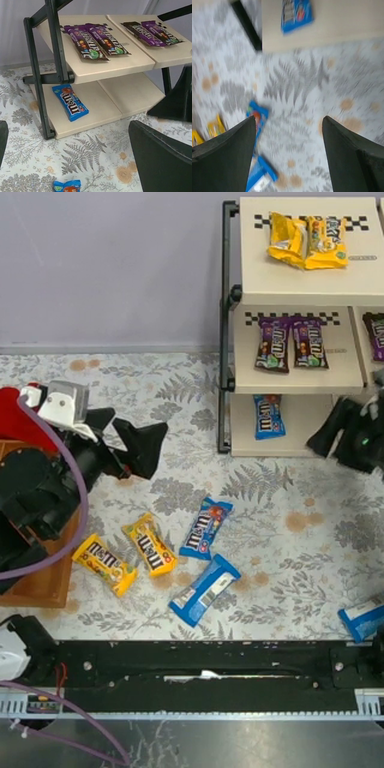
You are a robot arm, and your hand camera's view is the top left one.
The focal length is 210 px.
the point at 54,173 depth (from camera): 49.5cm
3D distance between the point at 154,40 and the point at 161,159: 53.4cm
camera-to-point at 163,65 distance: 55.6cm
camera range to the point at 34,190: 45.1cm
the point at 161,159 depth estimate: 10.1cm
the point at 92,119 vs the point at 144,11 closest: The point at 92,119
range to the point at 154,40: 58.7cm
the point at 34,190 ↔ the point at 144,11 distance: 80.9cm
